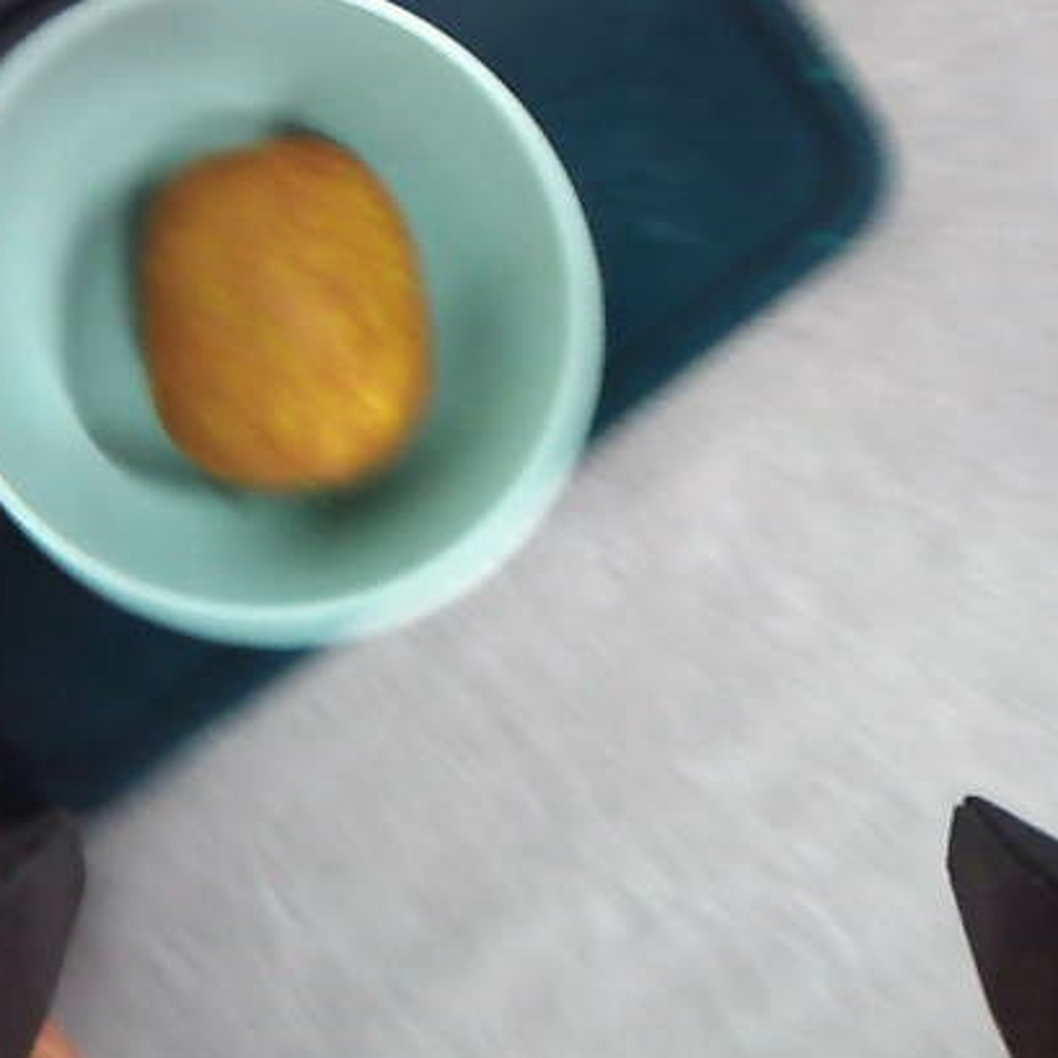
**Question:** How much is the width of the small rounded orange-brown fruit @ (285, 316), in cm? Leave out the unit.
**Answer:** 5.9

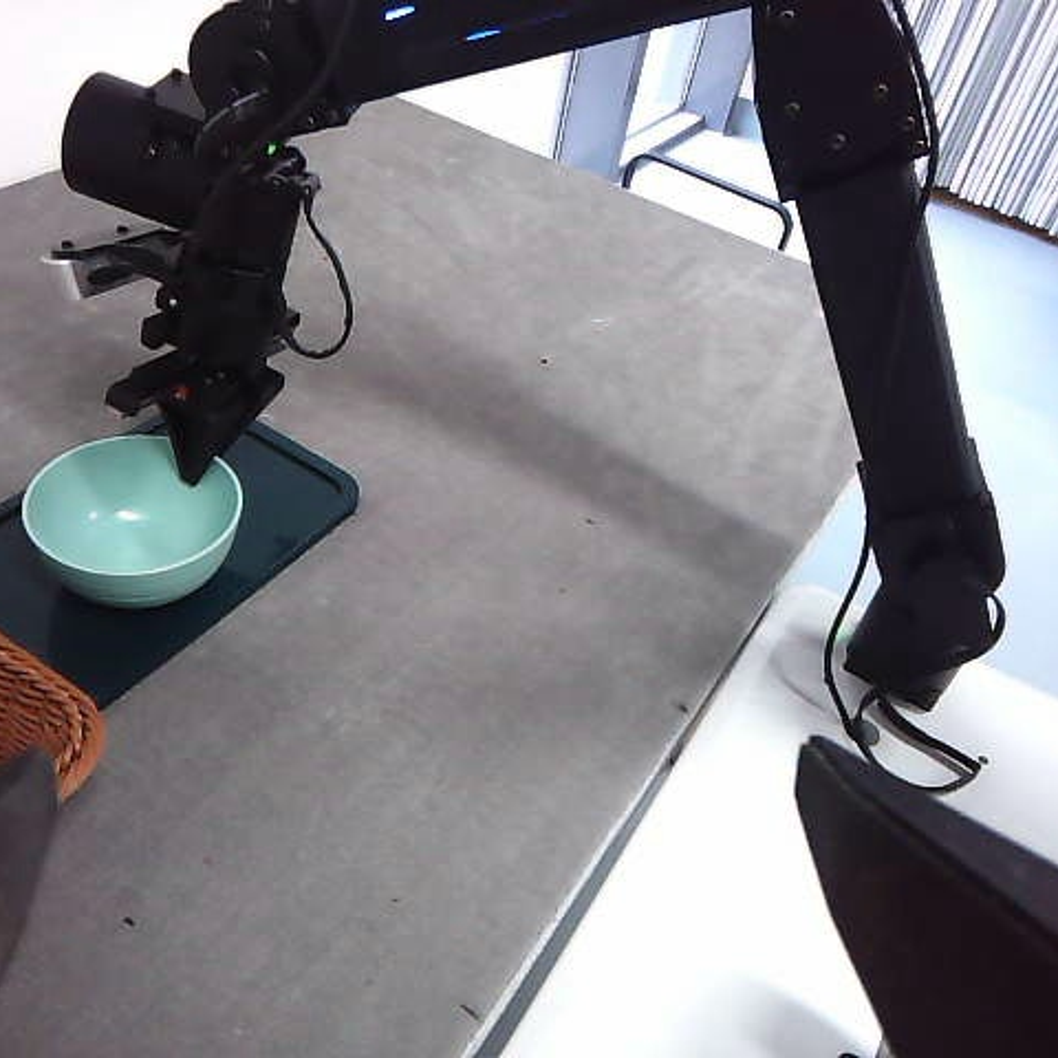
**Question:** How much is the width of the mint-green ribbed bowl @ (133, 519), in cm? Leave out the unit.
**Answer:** 12.1

